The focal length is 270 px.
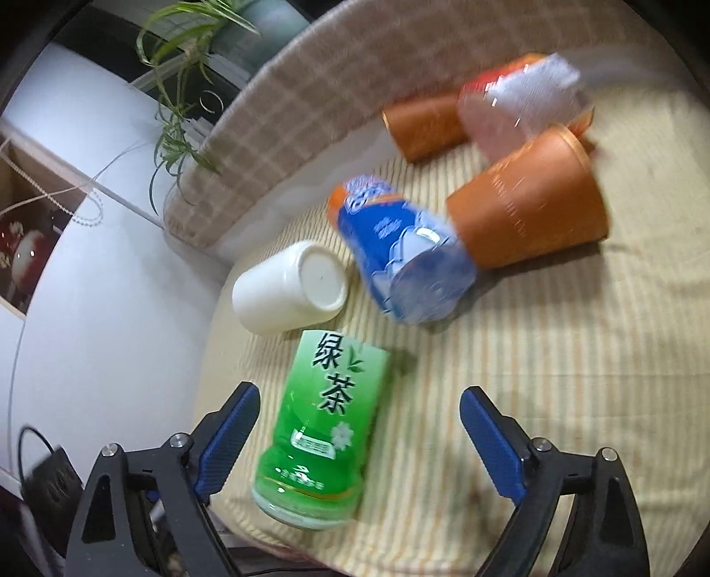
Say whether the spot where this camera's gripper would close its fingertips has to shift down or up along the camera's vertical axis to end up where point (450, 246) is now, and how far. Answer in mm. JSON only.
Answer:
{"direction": "up", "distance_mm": 67}

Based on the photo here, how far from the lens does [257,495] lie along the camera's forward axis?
0.12 m

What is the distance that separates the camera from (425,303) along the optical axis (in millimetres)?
151

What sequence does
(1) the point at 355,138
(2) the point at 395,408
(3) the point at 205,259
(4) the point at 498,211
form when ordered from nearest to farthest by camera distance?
(4) the point at 498,211 → (2) the point at 395,408 → (1) the point at 355,138 → (3) the point at 205,259

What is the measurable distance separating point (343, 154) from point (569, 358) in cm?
32.5

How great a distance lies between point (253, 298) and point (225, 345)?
0.20m

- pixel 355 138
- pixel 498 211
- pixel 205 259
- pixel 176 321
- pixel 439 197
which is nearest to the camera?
pixel 498 211

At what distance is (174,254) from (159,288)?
8.1 cm

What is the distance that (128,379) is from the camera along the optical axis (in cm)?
35.7

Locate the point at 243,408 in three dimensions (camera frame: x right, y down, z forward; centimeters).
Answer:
(-4.3, 3.8, 9.2)

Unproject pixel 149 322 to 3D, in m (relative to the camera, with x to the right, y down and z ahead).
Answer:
(-0.398, 0.028, 0.415)

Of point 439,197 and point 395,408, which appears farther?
point 439,197

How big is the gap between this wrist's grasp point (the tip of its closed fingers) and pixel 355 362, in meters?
0.02

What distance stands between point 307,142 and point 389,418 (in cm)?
31.5

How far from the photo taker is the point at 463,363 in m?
0.15

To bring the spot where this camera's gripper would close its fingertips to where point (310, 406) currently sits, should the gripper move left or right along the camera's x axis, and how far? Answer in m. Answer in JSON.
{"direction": "left", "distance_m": 0.025}

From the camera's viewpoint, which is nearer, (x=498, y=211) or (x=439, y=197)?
(x=498, y=211)

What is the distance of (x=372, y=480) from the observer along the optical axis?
0.489 feet

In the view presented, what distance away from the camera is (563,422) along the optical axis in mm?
97

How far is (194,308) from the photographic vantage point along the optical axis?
1.638ft

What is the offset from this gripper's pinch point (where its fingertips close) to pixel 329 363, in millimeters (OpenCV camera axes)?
(-16, -6, 15)

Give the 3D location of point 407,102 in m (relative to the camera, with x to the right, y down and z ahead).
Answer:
(0.050, -0.201, 0.210)

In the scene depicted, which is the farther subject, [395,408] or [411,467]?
[395,408]

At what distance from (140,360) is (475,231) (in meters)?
0.55

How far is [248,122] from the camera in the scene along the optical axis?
0.26 meters

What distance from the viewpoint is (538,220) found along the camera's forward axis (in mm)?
108

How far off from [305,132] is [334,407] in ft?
1.00
